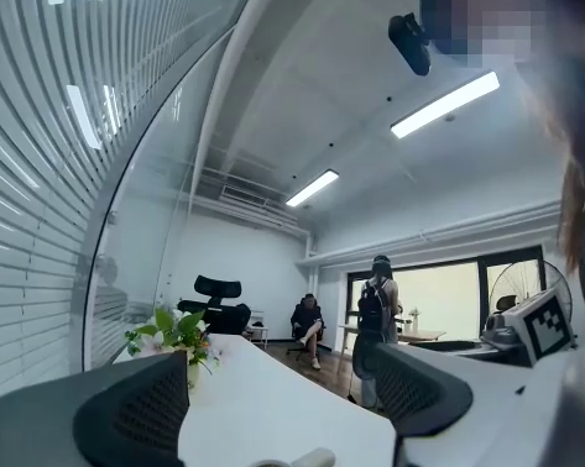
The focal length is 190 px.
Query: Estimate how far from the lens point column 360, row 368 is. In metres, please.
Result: 1.625 m.
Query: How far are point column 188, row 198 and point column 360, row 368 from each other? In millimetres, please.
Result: My estimate is 3040 mm.
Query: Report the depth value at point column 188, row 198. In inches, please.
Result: 95.0 in, roughly.
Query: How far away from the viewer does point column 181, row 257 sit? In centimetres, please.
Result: I'd estimate 329.5 cm.
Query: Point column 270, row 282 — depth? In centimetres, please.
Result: Approximately 419.8 cm.
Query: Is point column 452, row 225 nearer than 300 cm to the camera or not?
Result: yep
